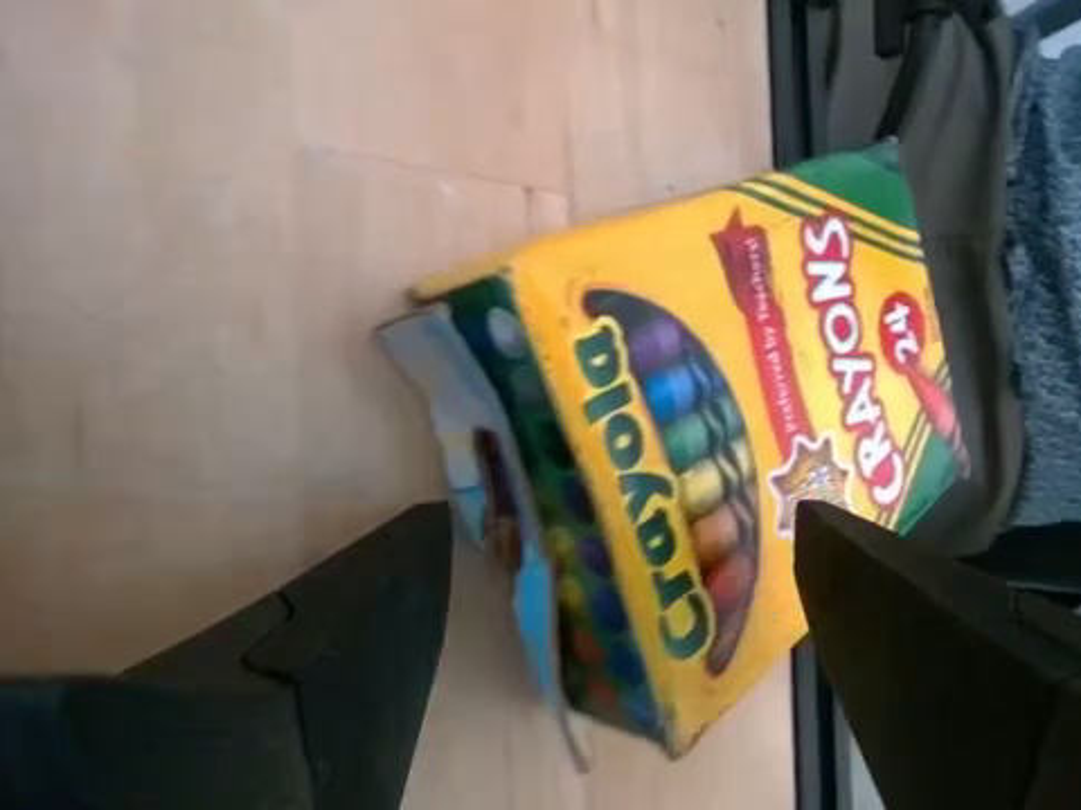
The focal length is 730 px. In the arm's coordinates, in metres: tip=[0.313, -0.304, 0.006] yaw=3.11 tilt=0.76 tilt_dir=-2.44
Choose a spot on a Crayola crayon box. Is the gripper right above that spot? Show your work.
Crayola crayon box: at (703, 439)
Going straight down, the gripper lands at: (629, 538)
Offset right in the picture ≈ 0.006 m
Offset up in the picture ≈ 0.014 m
Picture right, in the arm's axes = (cos(yaw), sin(yaw)) = (cos(3.11), sin(3.11)) = (-1.000, 0.032)
Picture up, in the arm's axes = (-sin(yaw), cos(yaw)) = (-0.032, -1.000)
Move = offset right * picture right + offset up * picture up = 0.006 * (-1.000, 0.032) + 0.014 * (-0.032, -1.000) = (-0.006, -0.014) m
Target = tip + move = (0.313, -0.304) + (-0.006, -0.014) = (0.307, -0.318) m
Length of the move = sqrt((-0.006)^2 + (-0.014)^2) = 0.015 m
Lined up (within 0.02 m)? 0.015 < 0.02, so yes
